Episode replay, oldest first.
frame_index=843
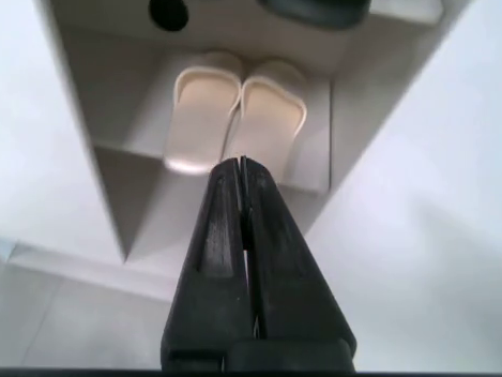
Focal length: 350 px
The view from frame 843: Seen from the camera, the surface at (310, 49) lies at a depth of 53.2 cm.
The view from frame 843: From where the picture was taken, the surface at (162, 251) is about 64.0 cm away.
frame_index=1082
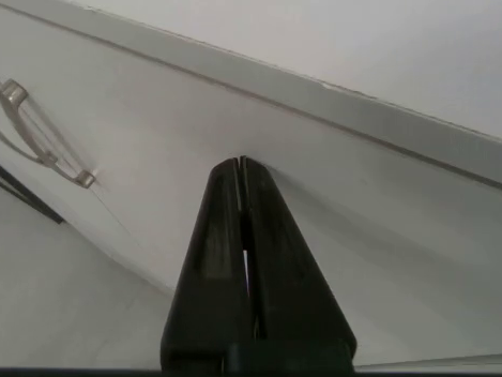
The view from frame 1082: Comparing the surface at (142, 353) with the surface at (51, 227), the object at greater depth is the surface at (51, 227).
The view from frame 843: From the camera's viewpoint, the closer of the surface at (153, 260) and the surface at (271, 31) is the surface at (271, 31).
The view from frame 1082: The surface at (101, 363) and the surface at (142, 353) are 10.5 cm apart.
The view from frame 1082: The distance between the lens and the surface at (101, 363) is 83.1 cm.
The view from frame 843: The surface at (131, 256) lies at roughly 62.9 cm from the camera.
